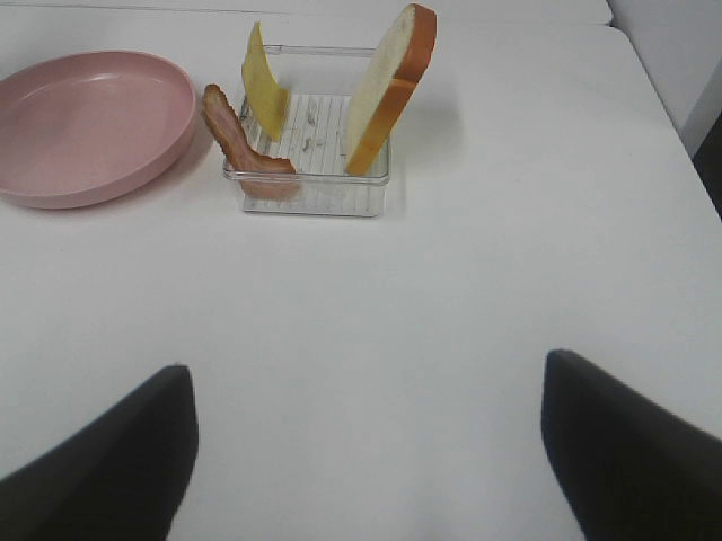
1. Determine how far the end effector tips are from the bacon strip.
36.2 centimeters.
